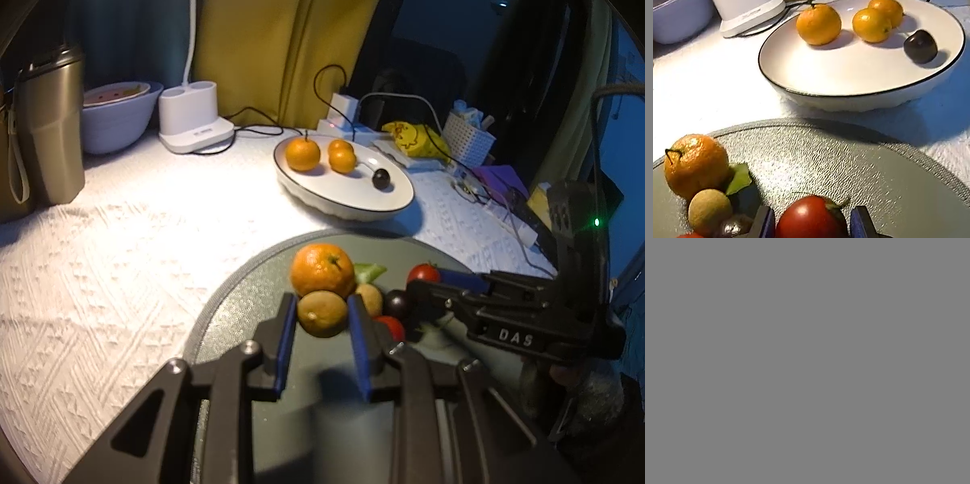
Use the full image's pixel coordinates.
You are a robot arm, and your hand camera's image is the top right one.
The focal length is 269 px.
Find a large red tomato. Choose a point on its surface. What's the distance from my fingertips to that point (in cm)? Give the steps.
Where the fingertips would meet: pixel (814, 216), depth ≈ 12.9 cm
Large red tomato: pixel (810, 228), depth ≈ 10.9 cm
Forward = object depth - fingertip depth = 10.9 - 12.9 = -2.0 cm
Right of the fingertips ≈ -0.2 cm
Down from the fingertips ≈ -0.1 cm
Total distance = sqrt(forward^2 + right^2 + down^2) = sqrt((-2.0)^2 + (-0.2)^2 + (-0.1)^2) = 2.0 cm
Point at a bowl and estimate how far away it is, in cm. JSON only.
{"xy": [675, 10], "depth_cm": 32.4}
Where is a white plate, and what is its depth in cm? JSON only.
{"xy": [850, 74], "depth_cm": 21.1}
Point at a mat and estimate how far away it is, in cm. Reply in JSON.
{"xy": [924, 206], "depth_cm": 12.8}
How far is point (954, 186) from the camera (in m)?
0.13
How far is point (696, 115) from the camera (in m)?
0.24
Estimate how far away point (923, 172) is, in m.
0.14
